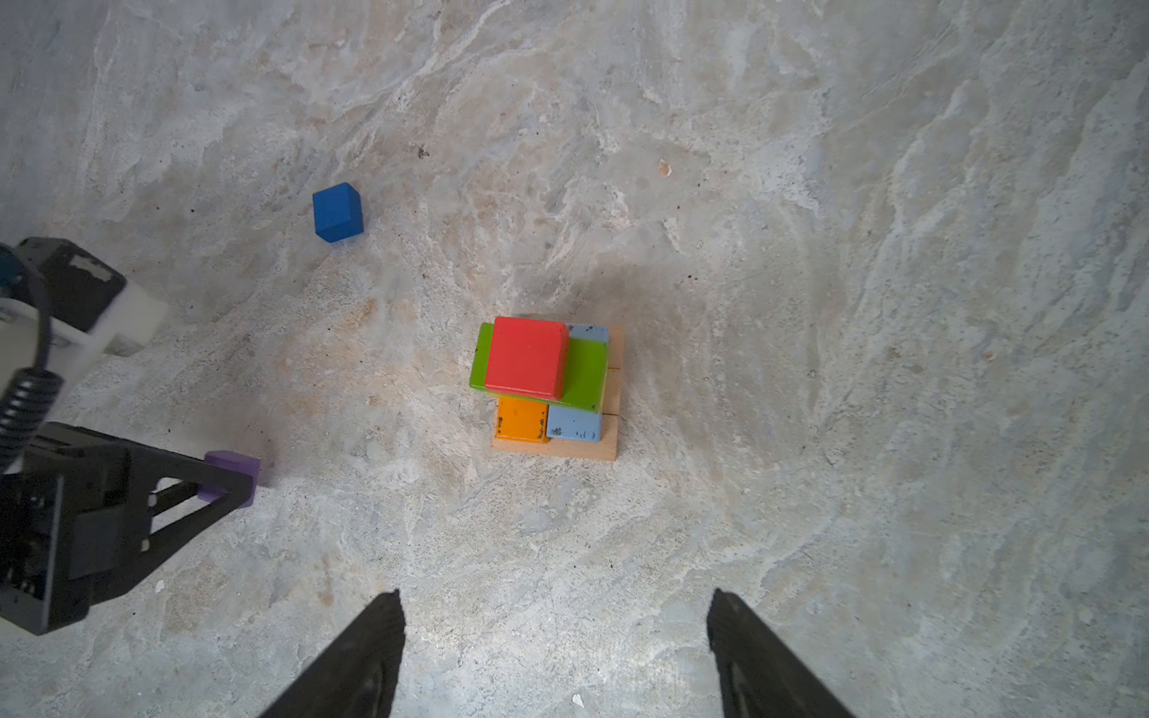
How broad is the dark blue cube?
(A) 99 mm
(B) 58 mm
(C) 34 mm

C

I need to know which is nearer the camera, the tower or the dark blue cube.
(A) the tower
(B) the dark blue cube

A

